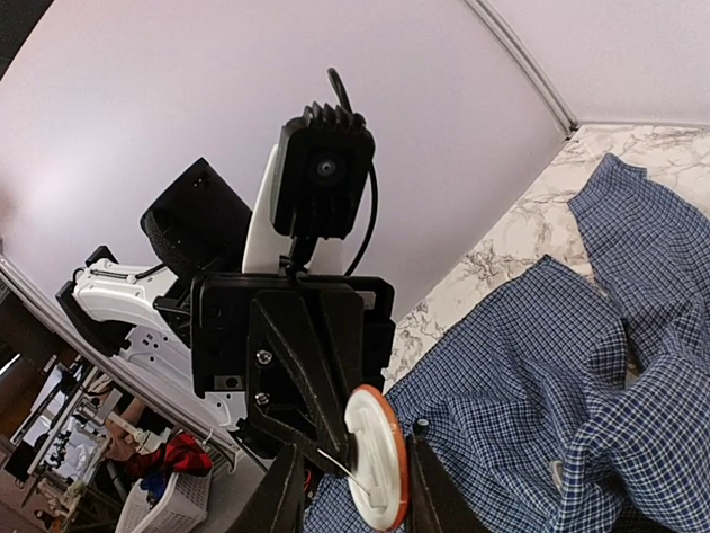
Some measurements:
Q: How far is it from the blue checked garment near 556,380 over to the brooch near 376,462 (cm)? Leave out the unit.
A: 28
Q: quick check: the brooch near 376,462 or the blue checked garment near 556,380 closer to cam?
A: brooch
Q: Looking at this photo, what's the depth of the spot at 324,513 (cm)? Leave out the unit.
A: 45
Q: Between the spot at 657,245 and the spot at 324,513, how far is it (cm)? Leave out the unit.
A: 52
